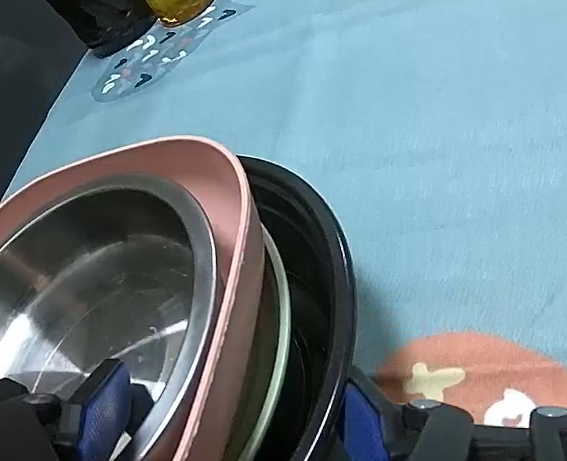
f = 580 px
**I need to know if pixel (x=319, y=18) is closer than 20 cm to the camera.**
no

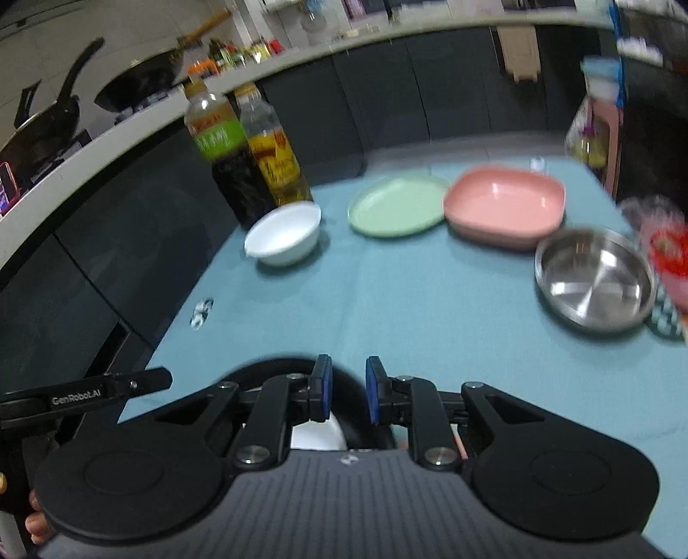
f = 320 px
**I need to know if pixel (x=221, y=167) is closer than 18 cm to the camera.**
no

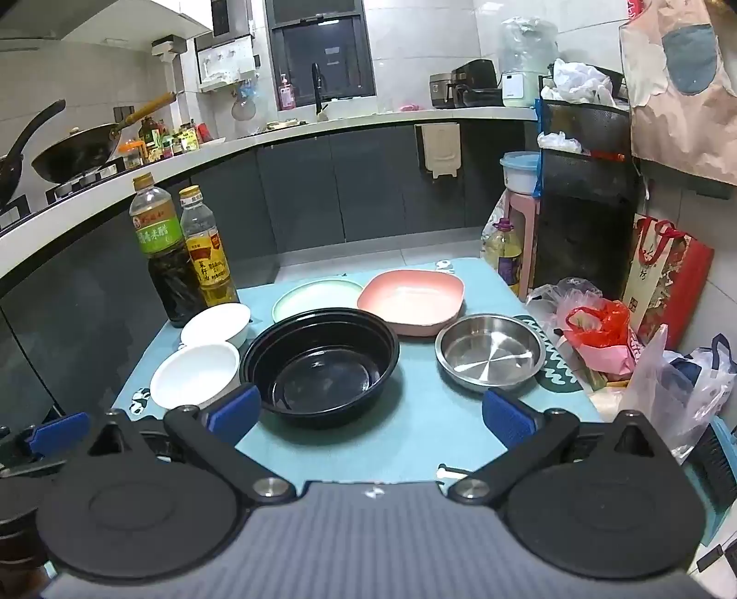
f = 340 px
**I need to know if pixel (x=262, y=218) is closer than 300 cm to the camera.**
yes

